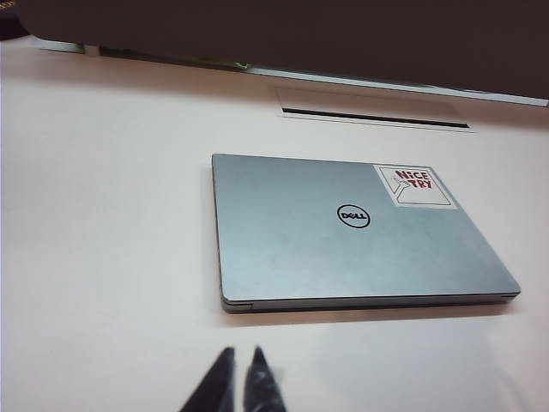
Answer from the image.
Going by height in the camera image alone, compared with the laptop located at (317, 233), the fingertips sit lower.
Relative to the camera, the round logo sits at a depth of 469 mm.
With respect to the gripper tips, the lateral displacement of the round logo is 91 mm to the right.
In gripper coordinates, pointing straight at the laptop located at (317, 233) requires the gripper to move down.
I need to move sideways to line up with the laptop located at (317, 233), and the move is 46 mm to the right.
